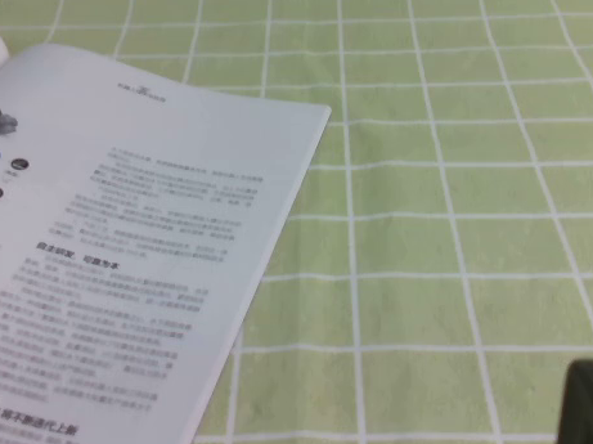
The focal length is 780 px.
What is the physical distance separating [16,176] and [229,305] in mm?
146

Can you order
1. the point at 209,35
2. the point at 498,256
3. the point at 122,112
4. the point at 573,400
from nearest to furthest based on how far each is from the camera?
the point at 573,400 < the point at 498,256 < the point at 122,112 < the point at 209,35

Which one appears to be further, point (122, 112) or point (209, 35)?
point (209, 35)

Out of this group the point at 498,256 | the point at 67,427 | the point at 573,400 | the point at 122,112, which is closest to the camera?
the point at 573,400

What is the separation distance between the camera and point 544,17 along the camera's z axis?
504 mm

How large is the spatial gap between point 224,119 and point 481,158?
0.141 m

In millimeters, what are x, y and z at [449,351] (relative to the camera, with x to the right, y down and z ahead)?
(60, 51, 308)

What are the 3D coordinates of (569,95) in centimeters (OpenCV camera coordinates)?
(15.3, -7.1, 43.8)

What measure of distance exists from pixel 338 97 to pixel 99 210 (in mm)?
152

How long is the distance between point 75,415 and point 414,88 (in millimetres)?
263

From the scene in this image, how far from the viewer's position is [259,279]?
340 millimetres

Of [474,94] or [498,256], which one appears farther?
[474,94]

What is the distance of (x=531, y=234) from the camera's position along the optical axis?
14.00 inches

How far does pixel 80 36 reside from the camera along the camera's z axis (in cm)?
51.0

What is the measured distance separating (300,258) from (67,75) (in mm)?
214

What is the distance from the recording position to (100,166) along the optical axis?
0.404 metres

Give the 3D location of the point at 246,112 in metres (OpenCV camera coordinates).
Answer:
(-0.028, -0.062, 0.437)

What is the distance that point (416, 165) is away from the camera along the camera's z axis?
396mm

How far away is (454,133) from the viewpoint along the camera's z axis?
0.415 metres

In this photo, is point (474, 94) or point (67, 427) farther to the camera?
point (474, 94)

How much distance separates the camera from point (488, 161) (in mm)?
396

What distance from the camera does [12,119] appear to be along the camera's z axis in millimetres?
437

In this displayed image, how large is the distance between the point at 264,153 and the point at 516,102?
146 millimetres
